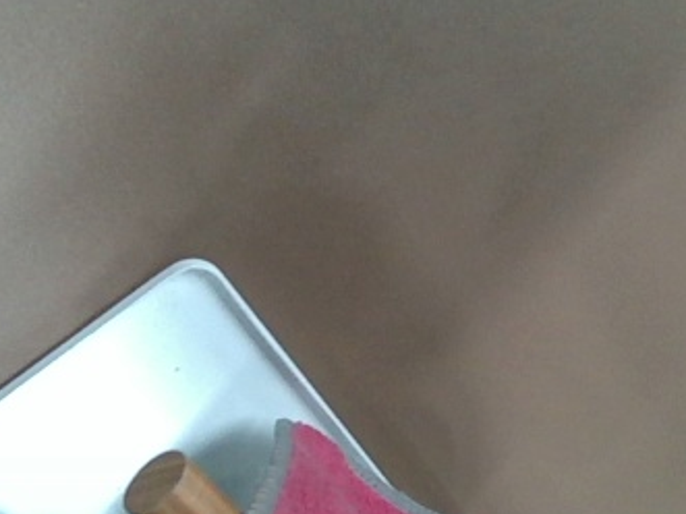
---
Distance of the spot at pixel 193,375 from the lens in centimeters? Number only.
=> 24.6
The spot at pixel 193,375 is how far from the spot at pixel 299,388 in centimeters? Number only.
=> 3.4
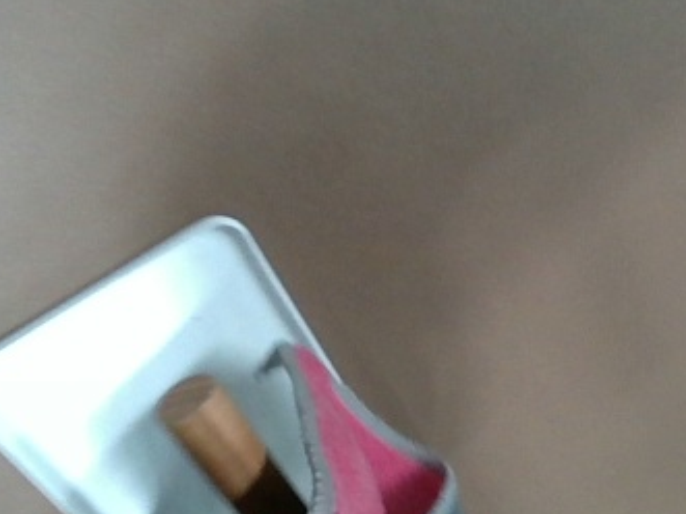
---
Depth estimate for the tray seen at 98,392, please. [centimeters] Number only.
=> 26.6
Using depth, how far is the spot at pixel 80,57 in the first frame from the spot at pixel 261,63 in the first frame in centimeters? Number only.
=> 4.8
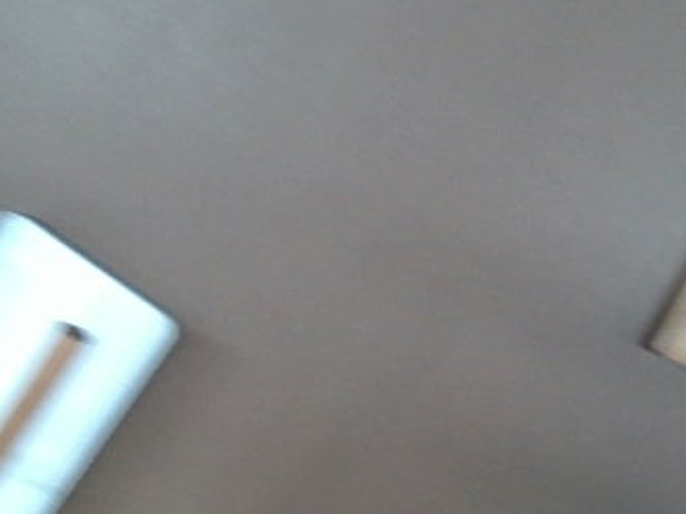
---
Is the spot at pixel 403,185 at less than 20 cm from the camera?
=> no
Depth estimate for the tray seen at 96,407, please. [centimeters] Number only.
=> 43.7
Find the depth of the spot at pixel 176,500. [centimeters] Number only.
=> 44.9
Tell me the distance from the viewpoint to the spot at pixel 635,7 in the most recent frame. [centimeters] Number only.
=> 40.9
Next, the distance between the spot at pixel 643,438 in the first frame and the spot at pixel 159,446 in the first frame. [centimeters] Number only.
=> 19.5
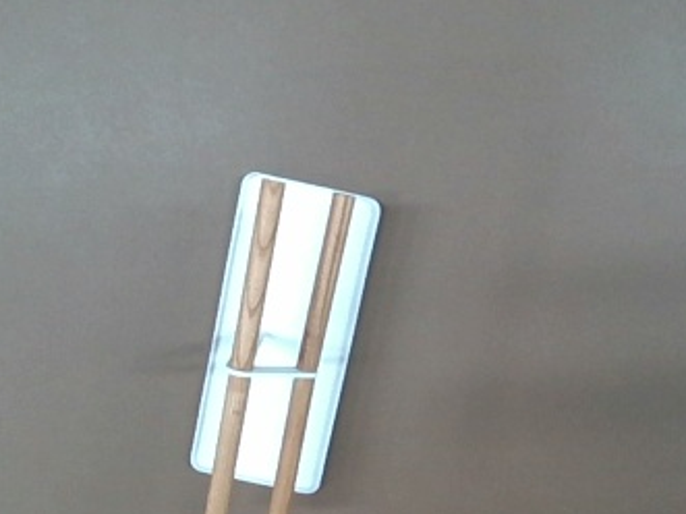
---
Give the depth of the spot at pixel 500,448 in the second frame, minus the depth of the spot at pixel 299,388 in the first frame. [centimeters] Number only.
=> 7.1
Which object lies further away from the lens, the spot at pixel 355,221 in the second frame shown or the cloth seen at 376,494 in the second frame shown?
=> spot at pixel 355,221 in the second frame shown
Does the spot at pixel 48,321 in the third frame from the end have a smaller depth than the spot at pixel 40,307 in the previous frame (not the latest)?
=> yes
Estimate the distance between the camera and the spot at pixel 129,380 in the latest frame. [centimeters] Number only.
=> 63.1
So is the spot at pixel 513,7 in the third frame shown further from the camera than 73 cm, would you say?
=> no
